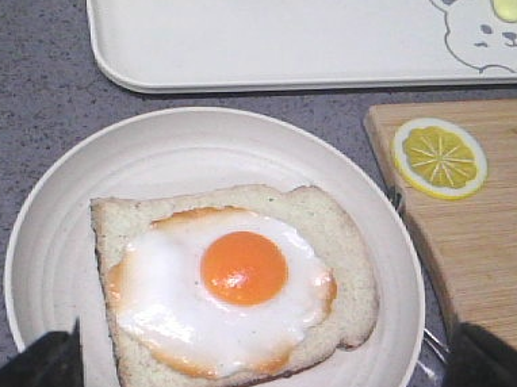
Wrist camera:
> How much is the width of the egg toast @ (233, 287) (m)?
Just about 0.133 m.
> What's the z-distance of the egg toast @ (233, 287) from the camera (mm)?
Close to 309 mm.
